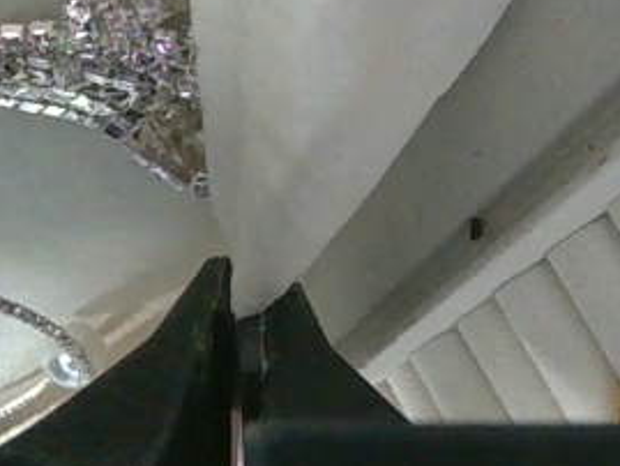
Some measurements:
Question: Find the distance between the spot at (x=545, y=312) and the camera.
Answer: 14 centimeters

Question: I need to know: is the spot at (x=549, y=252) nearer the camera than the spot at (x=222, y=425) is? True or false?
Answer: false

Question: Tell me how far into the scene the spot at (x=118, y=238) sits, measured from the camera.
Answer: 15 centimeters

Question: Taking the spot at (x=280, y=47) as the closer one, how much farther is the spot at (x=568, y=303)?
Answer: 4 centimeters

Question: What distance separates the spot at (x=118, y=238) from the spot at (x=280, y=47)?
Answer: 6 centimeters

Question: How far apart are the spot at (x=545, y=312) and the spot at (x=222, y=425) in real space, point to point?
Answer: 6 centimeters

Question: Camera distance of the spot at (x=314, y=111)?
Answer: 11 centimeters

